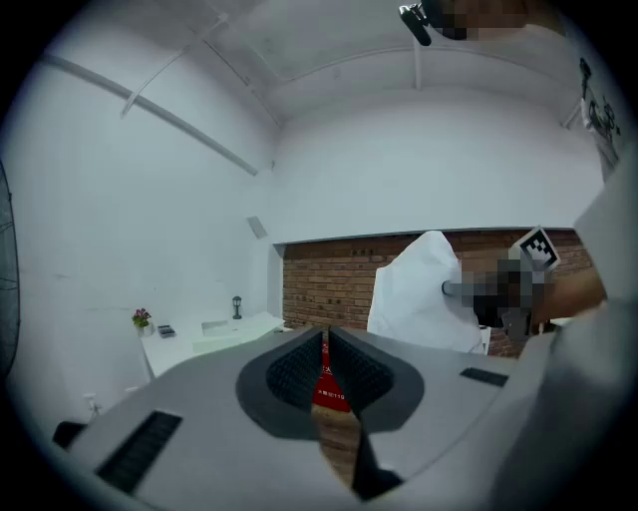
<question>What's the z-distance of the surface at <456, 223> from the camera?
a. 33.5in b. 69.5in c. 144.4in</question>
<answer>a</answer>
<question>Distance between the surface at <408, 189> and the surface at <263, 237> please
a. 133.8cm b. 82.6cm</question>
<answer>a</answer>
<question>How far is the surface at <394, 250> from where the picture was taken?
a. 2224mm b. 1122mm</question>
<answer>b</answer>
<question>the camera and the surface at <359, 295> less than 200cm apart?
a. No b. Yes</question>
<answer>b</answer>
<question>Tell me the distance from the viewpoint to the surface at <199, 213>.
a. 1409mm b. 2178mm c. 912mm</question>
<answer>c</answer>
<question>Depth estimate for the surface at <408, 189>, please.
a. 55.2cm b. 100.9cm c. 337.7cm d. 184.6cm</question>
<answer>b</answer>
